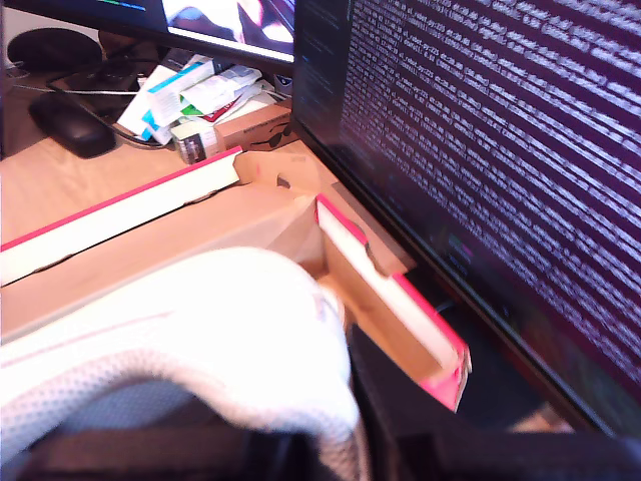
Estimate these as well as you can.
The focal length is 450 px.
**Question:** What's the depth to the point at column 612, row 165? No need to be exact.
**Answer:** 9 inches

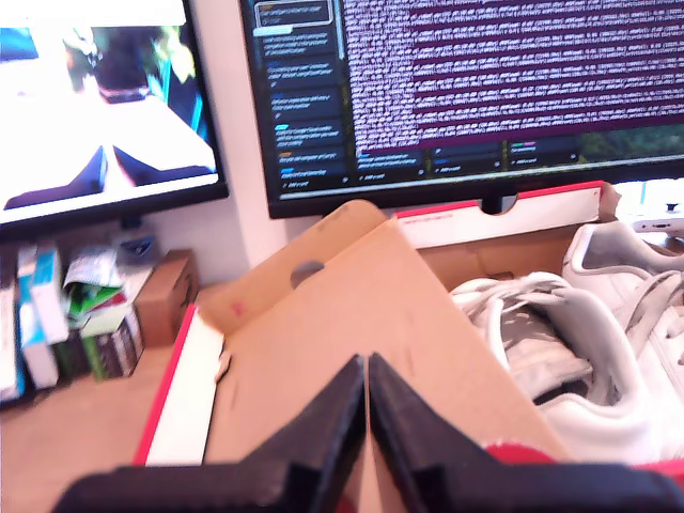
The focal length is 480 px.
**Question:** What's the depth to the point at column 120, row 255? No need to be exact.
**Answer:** 23 inches

